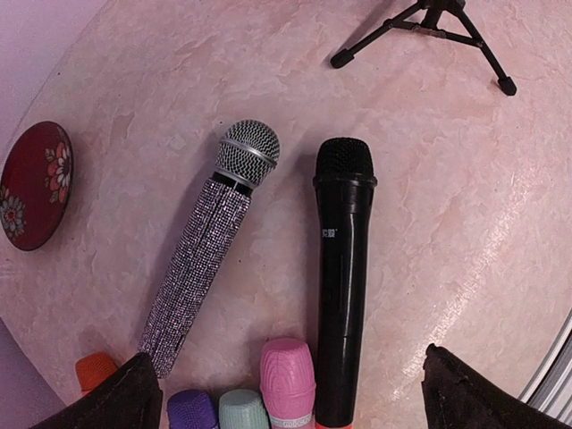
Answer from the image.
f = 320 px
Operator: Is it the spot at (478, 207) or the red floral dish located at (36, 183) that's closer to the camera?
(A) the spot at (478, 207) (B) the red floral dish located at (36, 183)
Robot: A
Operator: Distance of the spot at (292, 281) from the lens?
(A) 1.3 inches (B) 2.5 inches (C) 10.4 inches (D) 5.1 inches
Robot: C
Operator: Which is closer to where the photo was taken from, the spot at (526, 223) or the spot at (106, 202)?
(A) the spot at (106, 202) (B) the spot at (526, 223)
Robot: B
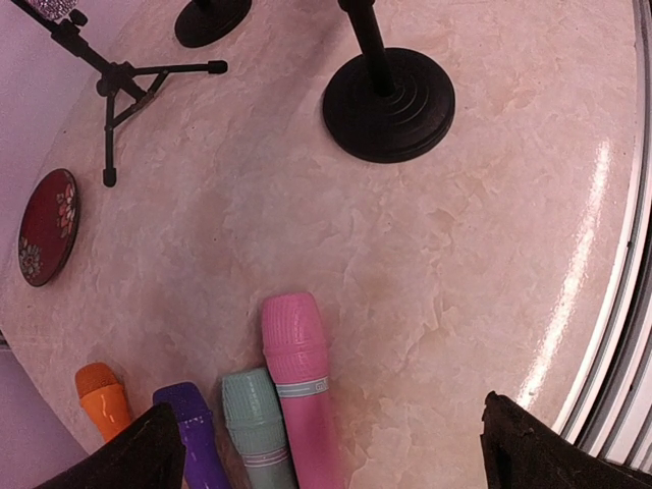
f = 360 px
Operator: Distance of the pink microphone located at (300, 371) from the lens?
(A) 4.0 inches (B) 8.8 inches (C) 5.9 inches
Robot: B
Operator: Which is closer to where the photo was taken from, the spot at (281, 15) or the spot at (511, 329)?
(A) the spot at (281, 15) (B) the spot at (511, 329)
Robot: B
